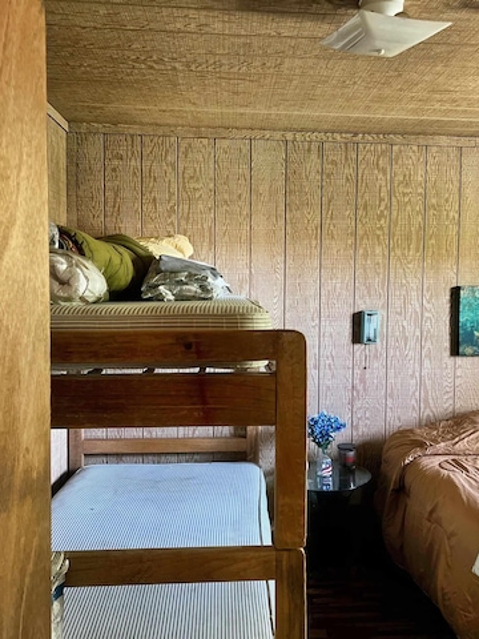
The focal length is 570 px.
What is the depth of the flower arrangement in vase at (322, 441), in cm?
292.8
